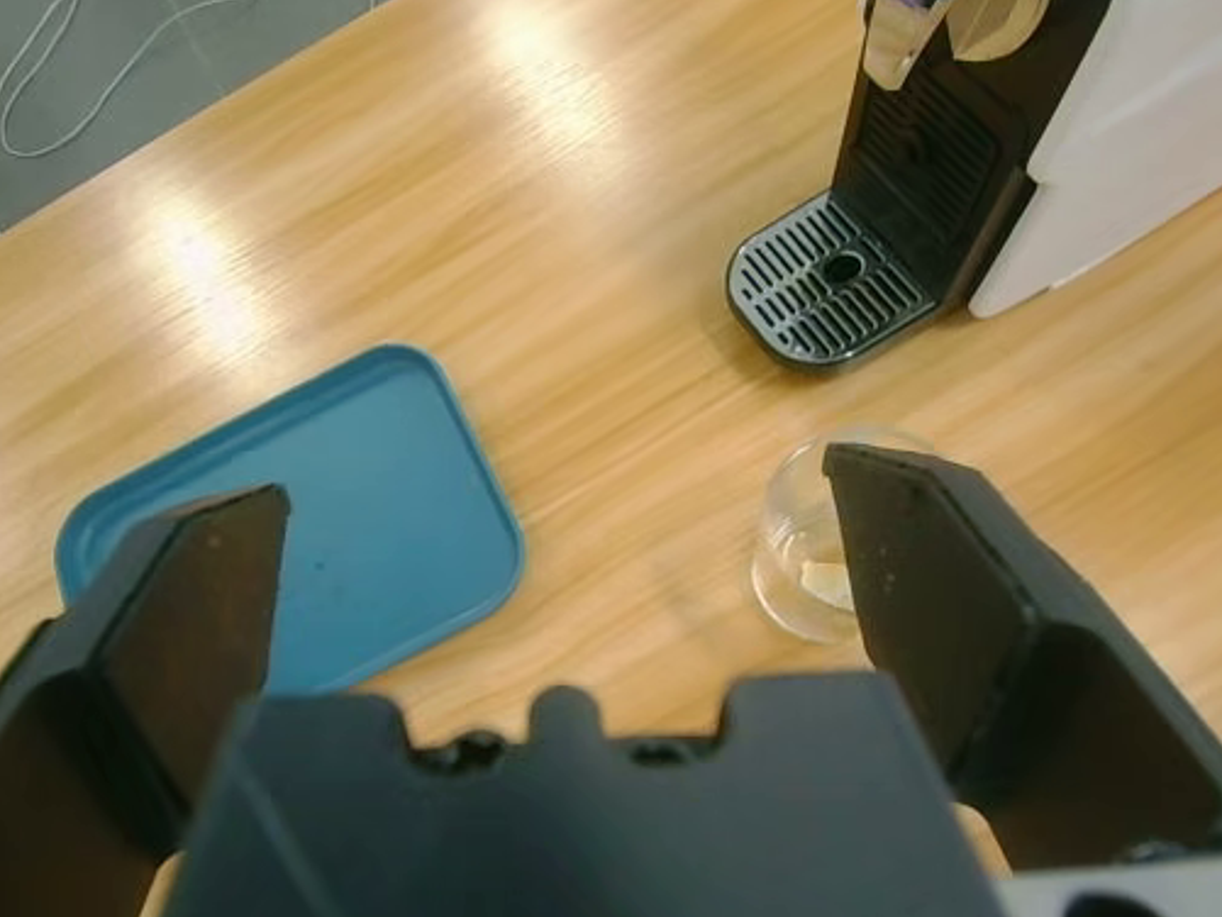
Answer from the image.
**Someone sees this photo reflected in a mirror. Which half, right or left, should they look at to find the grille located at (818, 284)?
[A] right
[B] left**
[B] left

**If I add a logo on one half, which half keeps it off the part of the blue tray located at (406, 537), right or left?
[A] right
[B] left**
[A] right

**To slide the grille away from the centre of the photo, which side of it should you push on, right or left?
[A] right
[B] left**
[B] left

